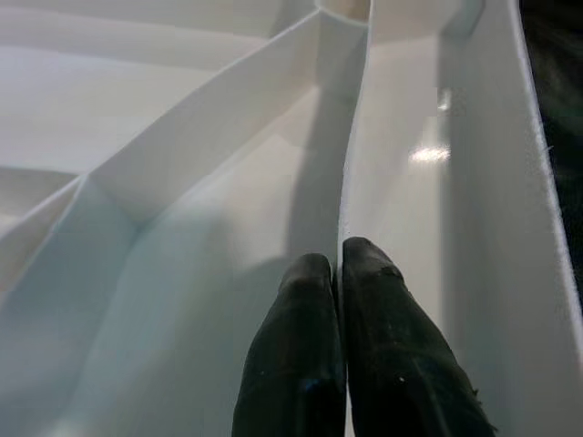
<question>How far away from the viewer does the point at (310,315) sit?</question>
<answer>6.5 cm</answer>
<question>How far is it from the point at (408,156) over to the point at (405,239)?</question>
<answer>3.7 cm</answer>
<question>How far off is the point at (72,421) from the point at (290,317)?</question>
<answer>7.9 cm</answer>
